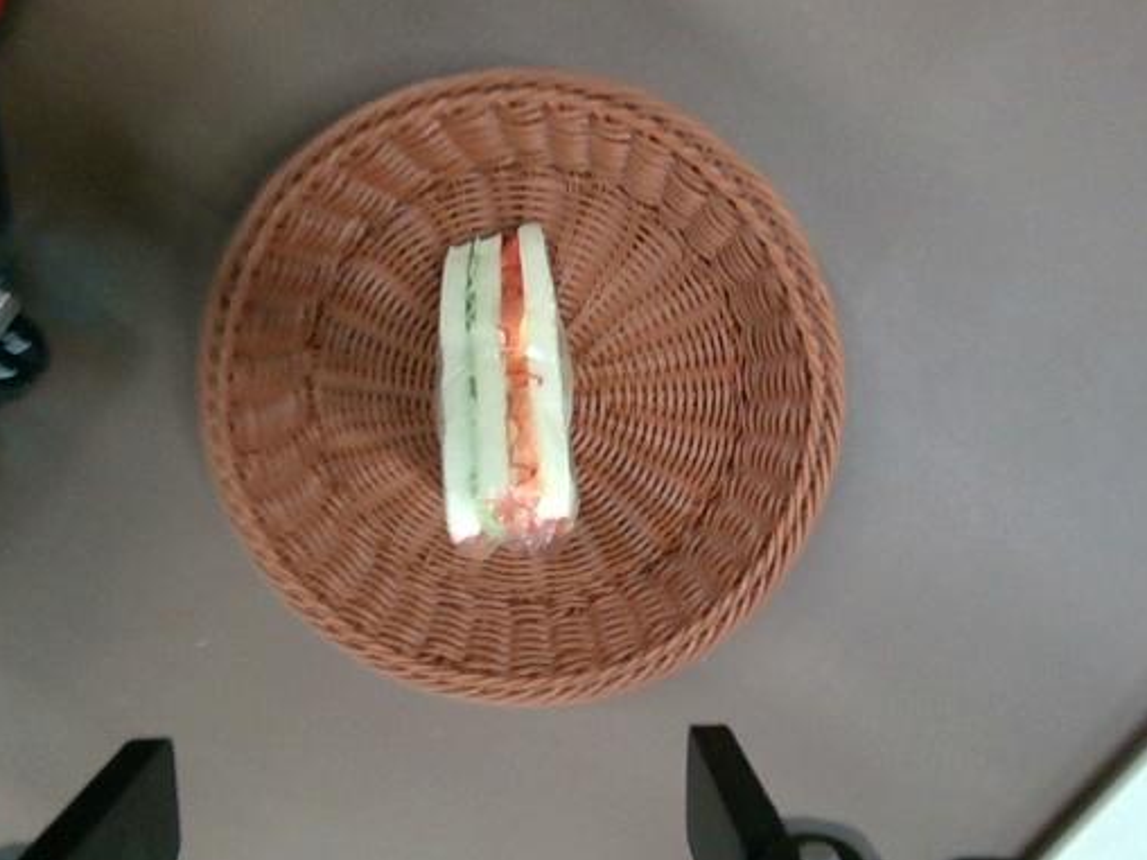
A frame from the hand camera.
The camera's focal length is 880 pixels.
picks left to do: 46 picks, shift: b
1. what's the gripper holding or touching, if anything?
nothing
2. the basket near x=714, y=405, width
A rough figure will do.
12 inches.
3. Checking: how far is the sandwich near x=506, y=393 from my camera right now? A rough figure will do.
14 inches.
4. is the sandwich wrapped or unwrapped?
wrapped in clear plastic
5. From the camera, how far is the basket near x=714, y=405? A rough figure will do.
17 inches.
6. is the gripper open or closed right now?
it's open
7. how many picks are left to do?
46 picks
